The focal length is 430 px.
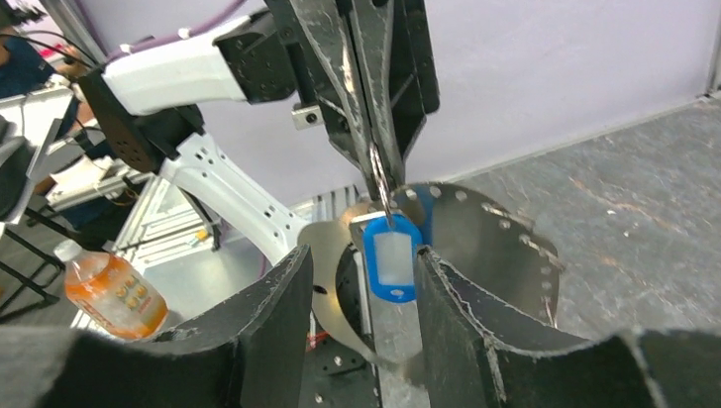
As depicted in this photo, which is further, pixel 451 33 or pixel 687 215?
pixel 451 33

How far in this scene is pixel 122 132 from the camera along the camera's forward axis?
453 millimetres

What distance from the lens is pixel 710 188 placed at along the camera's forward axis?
597 mm

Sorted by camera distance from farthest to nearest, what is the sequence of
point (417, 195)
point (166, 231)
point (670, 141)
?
point (166, 231), point (670, 141), point (417, 195)

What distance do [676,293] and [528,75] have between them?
43.8 cm

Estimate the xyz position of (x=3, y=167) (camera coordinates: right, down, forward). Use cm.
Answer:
(-38.9, -3.9, 46.9)

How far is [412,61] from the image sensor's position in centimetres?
20.9

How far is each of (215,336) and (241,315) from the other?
0.041 feet

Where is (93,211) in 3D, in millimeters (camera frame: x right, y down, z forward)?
(-908, 26, 1461)

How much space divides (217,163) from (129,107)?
0.11 m

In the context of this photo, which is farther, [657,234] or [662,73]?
[662,73]

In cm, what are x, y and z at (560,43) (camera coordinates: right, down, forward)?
(34.6, -27.9, 73.3)

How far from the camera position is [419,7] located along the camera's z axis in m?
0.21

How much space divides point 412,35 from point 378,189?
9.3cm

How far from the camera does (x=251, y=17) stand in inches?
13.09

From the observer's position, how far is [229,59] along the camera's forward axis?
1.089 ft

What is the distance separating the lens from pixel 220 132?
79.4cm

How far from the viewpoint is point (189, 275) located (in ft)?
2.71

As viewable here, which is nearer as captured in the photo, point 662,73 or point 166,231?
point 662,73

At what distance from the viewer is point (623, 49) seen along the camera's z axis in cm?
74.6

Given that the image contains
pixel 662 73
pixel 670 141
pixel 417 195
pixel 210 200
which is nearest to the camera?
pixel 417 195

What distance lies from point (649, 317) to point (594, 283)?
7.1cm

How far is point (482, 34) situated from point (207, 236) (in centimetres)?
66.2
